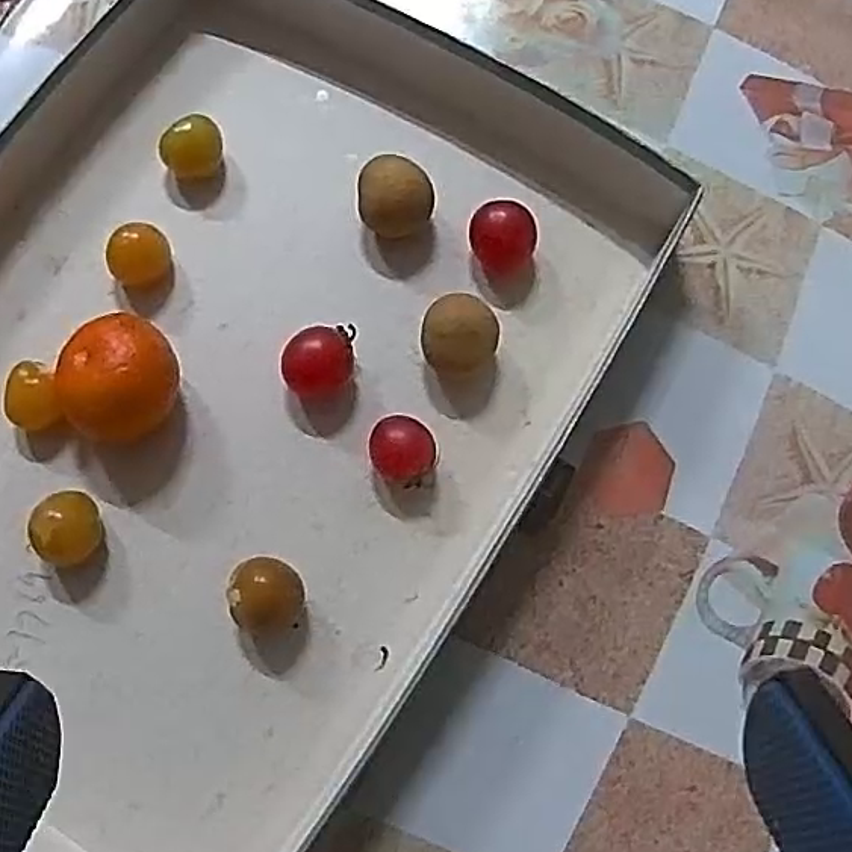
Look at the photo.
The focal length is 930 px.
Compared with panning right, does panning the camera left carry less or more chance of the orange located at (x=114, y=377) blocking the middle of the view?
1: more
2: less
-> 1
If the image were wrongly displayed as its mirror image, which way would one look from the small brown round fruit located at (x=459, y=330) to find the orange located at (x=114, y=377), left or right?
1: left
2: right
-> 2
